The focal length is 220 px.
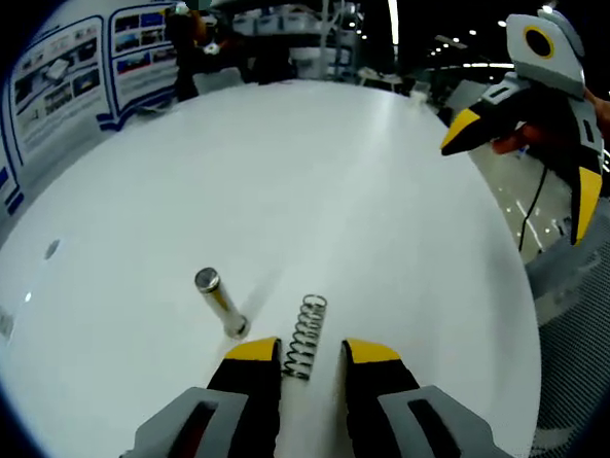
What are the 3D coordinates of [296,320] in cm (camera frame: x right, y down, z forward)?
(-0.5, 5.8, 12.9)

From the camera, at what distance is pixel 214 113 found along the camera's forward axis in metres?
0.52

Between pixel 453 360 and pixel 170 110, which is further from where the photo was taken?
pixel 170 110

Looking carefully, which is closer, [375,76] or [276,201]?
[276,201]

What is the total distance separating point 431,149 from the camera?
1.211 feet

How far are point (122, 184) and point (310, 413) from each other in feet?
1.24

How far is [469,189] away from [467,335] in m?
0.25

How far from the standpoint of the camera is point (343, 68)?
2938mm

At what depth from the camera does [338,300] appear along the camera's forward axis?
0.14 metres

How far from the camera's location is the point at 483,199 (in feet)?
0.82

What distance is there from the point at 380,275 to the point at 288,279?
0.225 ft

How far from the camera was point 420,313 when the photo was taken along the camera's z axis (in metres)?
0.13

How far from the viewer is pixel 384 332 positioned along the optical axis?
122mm

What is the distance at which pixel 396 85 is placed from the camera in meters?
4.08

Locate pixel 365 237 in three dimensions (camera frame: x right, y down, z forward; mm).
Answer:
(53, 7, 184)

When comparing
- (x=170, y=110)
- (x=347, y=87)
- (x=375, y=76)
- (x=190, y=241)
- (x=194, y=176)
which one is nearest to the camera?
(x=190, y=241)

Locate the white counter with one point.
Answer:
(335,190)

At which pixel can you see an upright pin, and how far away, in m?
(219, 303), 0.091 m

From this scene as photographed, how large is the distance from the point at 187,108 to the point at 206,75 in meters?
0.54
